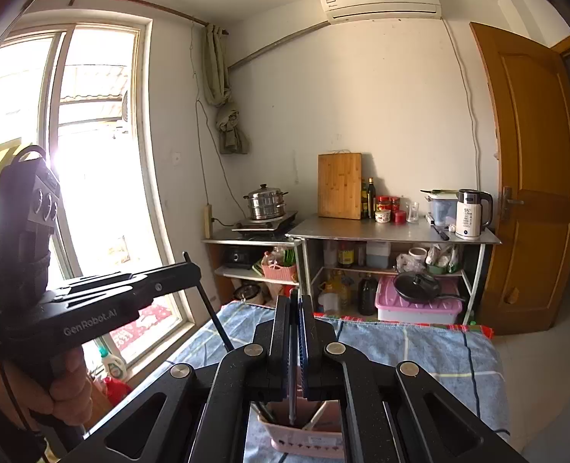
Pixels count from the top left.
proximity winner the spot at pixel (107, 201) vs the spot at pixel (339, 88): spot at pixel (339, 88)
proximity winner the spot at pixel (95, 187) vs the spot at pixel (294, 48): spot at pixel (294, 48)
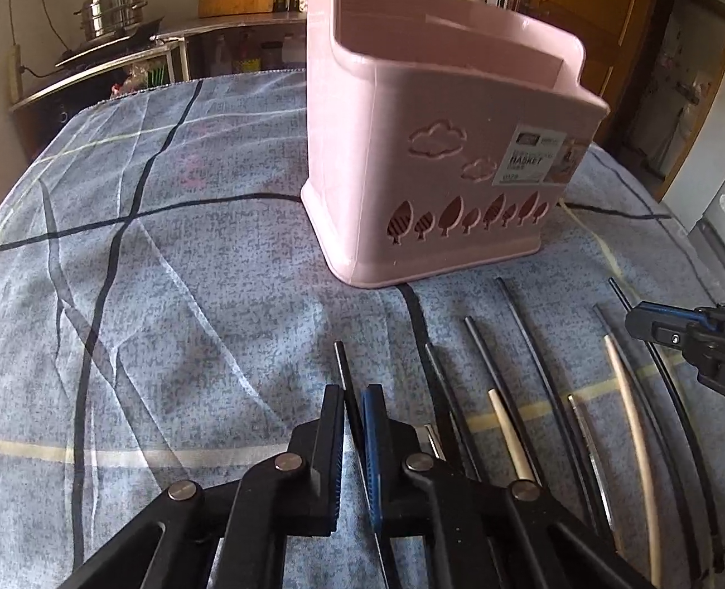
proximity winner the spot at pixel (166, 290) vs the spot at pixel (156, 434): spot at pixel (156, 434)
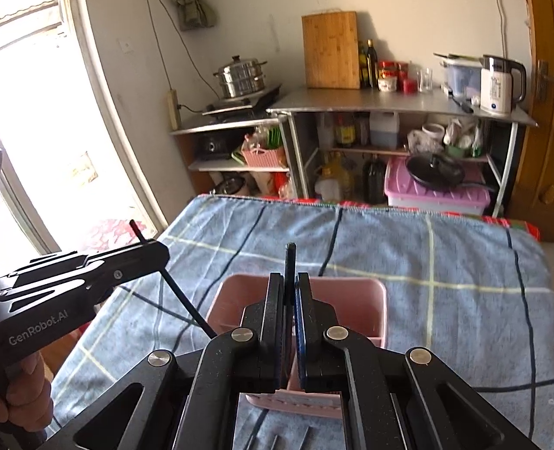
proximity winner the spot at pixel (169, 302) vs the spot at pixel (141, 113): spot at pixel (169, 302)
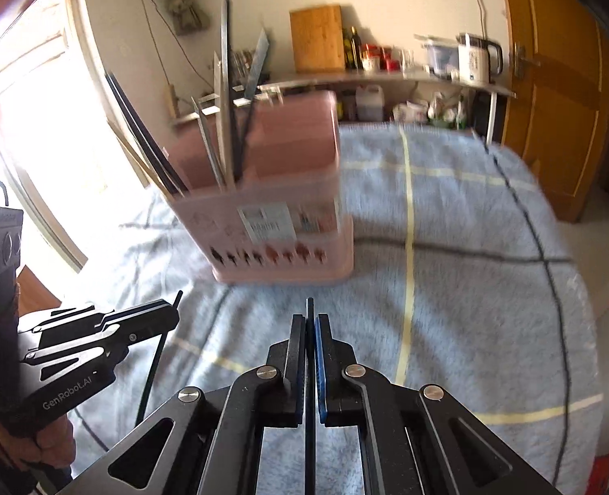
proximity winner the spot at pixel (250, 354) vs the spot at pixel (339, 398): spot at pixel (339, 398)
